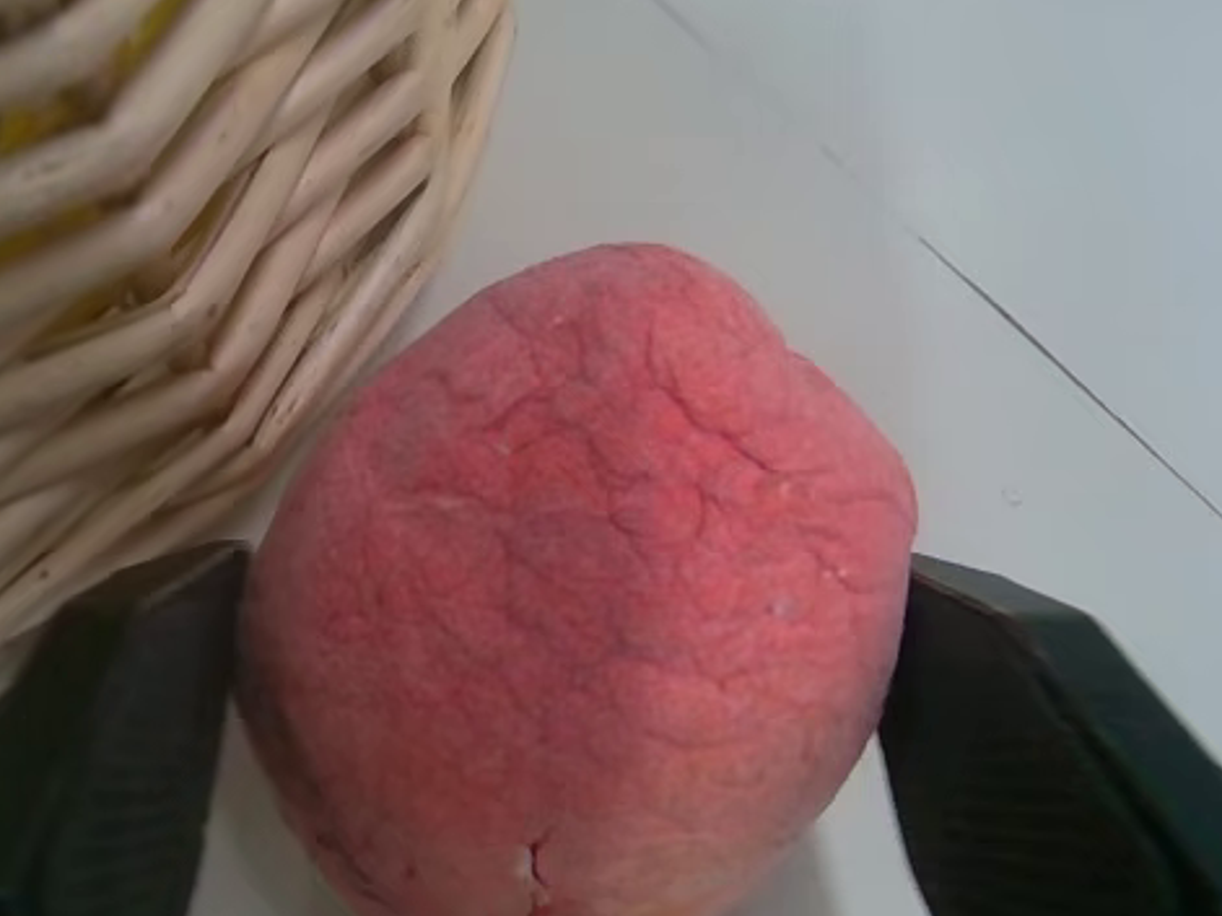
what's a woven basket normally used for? holding or carrying things
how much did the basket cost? can't tell from the photo
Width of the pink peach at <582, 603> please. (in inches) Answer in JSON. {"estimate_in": 2.2}
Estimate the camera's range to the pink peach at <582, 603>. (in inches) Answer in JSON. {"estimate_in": 2.9}
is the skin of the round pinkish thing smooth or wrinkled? it's wrinkled, with creases running across its surface.
